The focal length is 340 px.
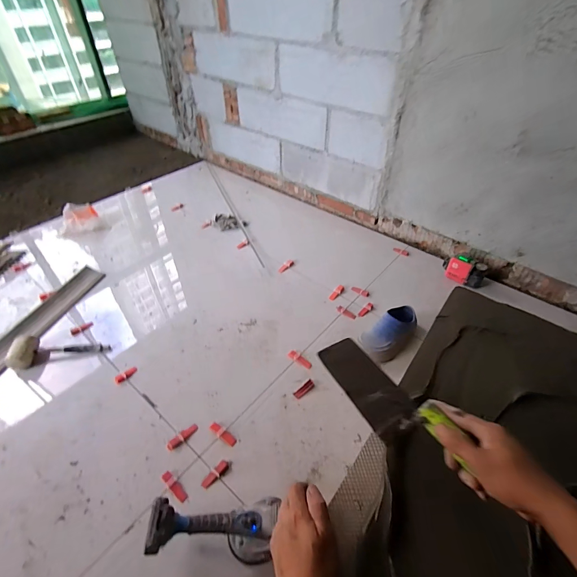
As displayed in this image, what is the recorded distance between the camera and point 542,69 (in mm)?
946

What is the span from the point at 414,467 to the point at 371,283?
0.93m

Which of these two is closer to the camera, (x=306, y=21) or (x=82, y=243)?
(x=306, y=21)

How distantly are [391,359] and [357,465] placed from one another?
60.7cm

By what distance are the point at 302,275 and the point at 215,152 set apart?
1218mm

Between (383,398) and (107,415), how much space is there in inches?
32.45

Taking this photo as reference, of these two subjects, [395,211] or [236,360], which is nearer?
[236,360]

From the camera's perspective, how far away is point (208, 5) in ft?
5.22

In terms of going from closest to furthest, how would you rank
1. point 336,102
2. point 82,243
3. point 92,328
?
point 92,328 < point 336,102 < point 82,243

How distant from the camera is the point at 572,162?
1.03 metres

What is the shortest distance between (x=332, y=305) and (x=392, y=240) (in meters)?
0.53

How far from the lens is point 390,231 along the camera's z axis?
5.338 feet

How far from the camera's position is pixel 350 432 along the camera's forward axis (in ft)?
3.07

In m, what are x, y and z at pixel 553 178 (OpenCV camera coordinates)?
(0.862, -0.359, 1.085)

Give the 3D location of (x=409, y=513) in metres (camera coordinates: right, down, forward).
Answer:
(0.175, 0.325, 0.485)

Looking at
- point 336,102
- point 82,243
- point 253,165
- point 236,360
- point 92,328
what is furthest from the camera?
point 253,165

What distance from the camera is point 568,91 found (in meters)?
0.94

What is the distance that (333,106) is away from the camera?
4.731 feet

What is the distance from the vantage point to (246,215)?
1769 mm

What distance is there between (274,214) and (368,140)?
1.974 ft

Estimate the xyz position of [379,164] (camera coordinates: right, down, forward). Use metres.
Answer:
(0.393, -0.539, 1.450)

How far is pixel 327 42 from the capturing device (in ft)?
4.25

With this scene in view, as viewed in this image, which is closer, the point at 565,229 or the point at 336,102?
the point at 565,229
